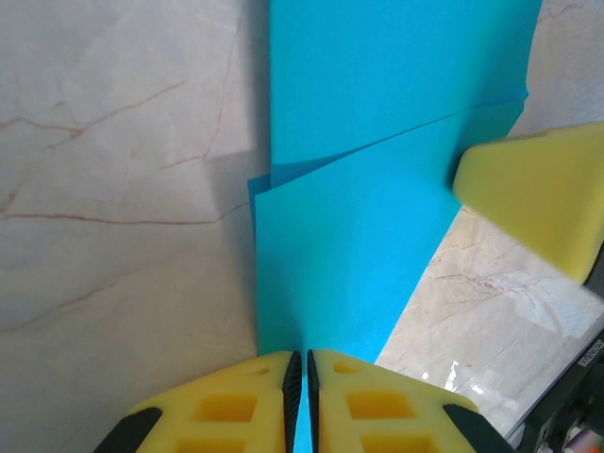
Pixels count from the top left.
distance from camera to the paper located at (x=377, y=189)? Tell me briefly. Depth: 0.089 m.
Answer this for the image: point (x=252, y=428) closer to the camera than point (x=539, y=311)? (Y/N) Y
Can you tell how far point (x=318, y=159) is from the camera? Tell me briefly. Depth: 0.076 m.
How much distance separates the camera from point (x=16, y=159)? Tell me briefly. The camera is 0.048 m from point (x=16, y=159).
Need depth of point (x=331, y=80) from the camera. Tell me briefly. I'd say 0.072 m.
Estimate the distance from the camera to point (x=185, y=192). Tell me briefly. Point (x=185, y=192) sits about 0.063 m away.
